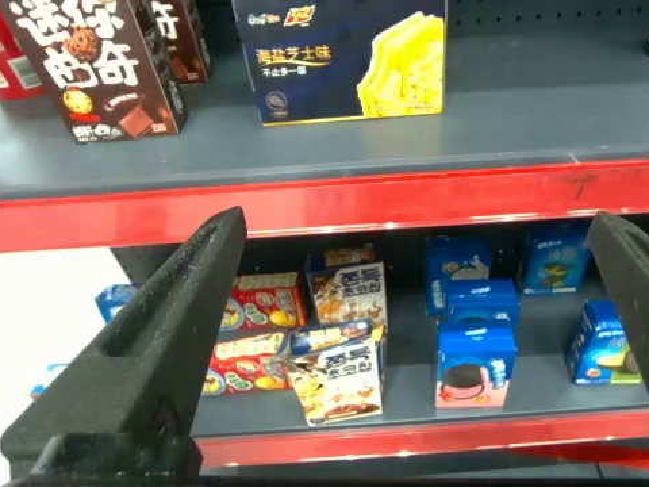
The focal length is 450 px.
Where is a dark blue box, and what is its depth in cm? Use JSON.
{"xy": [344, 61], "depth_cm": 34.9}
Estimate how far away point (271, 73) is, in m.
0.352
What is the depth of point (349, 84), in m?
0.361
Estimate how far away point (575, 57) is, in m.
0.476
